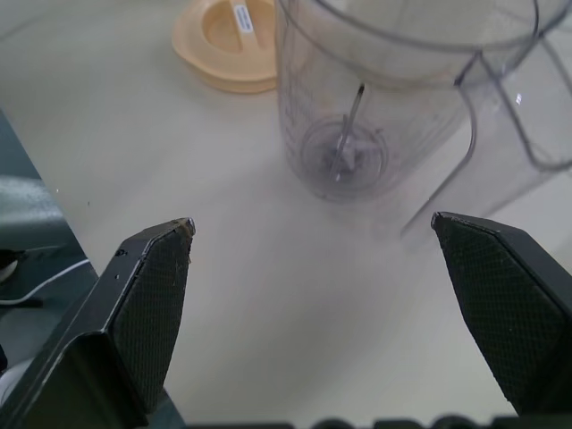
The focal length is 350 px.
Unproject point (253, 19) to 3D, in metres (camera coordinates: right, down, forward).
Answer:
(-0.027, -0.182, 0.328)

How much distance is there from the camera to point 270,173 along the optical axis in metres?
0.280

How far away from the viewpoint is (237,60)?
300mm

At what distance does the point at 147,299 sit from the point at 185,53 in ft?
0.947

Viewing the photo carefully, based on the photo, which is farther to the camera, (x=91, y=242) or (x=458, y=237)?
(x=91, y=242)

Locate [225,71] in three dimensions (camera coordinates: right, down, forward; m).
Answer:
(-0.048, -0.123, 0.302)

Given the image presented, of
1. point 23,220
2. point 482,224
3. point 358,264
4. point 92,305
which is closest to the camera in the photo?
point 92,305

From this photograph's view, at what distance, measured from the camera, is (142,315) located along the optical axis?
6.5 cm

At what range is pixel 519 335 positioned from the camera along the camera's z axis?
0.217ft

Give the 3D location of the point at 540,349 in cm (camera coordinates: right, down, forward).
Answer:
(4.5, 2.4, 6.1)

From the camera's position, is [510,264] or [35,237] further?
[35,237]

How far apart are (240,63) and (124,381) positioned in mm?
287

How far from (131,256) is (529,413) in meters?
0.082

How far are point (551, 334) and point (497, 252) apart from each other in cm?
1.9

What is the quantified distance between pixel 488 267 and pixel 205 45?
29.9 centimetres

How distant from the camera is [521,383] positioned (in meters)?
0.066

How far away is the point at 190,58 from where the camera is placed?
0.992ft

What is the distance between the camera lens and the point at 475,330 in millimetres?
82

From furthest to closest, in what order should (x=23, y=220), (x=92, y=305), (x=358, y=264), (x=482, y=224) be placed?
(x=23, y=220), (x=358, y=264), (x=482, y=224), (x=92, y=305)

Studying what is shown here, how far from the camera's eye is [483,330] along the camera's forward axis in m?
0.078

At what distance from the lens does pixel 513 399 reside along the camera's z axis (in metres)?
0.068

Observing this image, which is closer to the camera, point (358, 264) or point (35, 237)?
point (358, 264)
